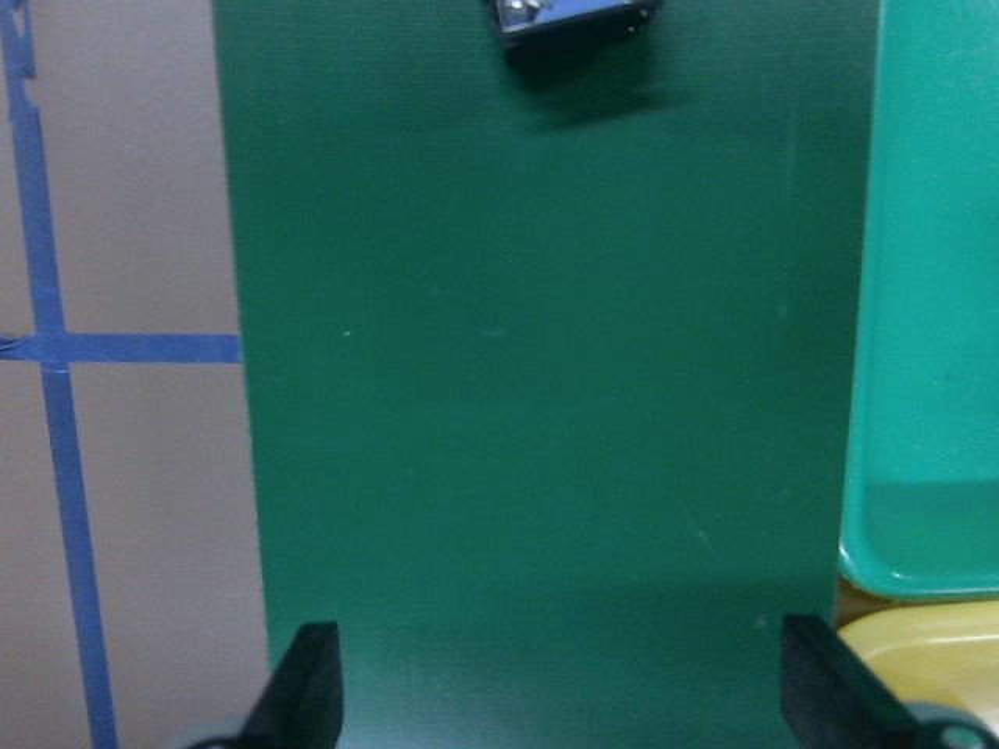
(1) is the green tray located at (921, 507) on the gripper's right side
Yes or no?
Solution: yes
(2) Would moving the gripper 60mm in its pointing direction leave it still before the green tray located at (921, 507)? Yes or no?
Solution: yes
